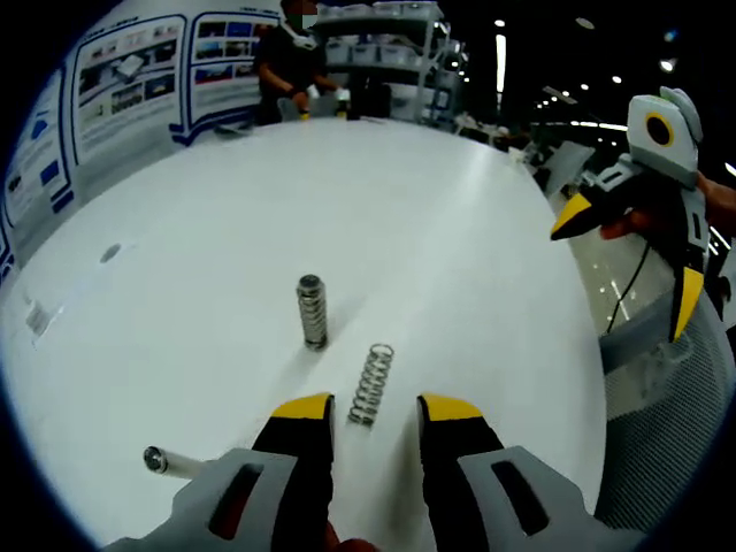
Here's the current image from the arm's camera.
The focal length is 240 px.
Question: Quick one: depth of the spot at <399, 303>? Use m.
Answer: 0.197 m

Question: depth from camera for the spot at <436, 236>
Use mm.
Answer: 281 mm

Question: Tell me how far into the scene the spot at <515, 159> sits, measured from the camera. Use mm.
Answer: 774 mm

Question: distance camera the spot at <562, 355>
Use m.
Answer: 0.169 m

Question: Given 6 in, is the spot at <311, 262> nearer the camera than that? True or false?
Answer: False

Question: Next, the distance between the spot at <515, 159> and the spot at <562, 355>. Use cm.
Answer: 92.2 cm

